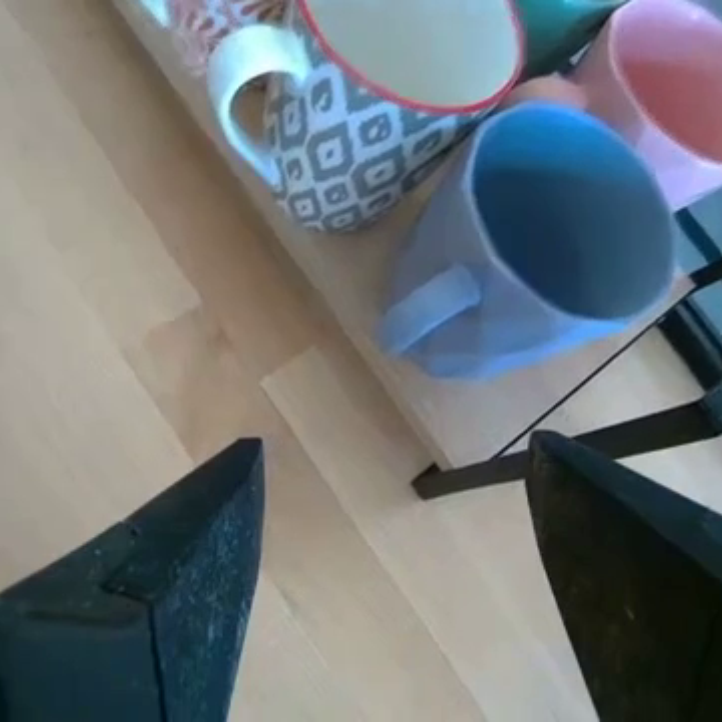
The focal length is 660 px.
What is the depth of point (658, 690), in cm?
7.2
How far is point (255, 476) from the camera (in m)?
0.09
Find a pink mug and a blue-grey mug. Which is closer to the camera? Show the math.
Pink mug: pixel (670, 81), depth ≈ 30.0 cm
Blue-grey mug: pixel (502, 317), depth ≈ 22.6 cm
Comparison: 22.6 < 30.0
Closer to the camera: blue-grey mug
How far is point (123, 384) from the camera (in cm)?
30.1
